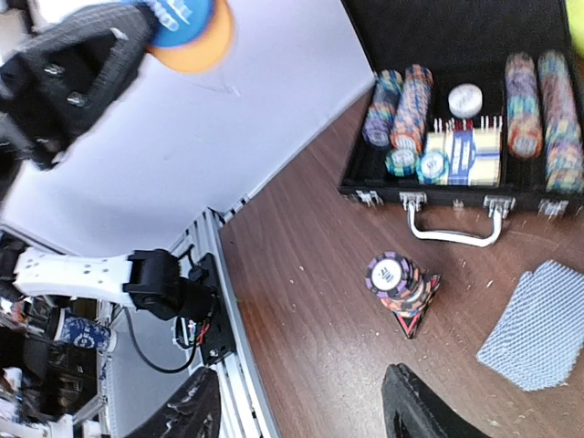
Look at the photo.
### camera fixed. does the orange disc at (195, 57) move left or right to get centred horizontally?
Right.

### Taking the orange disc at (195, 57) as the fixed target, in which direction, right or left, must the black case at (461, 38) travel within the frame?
Left.

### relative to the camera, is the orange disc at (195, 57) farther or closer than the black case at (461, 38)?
Closer.

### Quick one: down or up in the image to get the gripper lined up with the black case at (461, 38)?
Up.

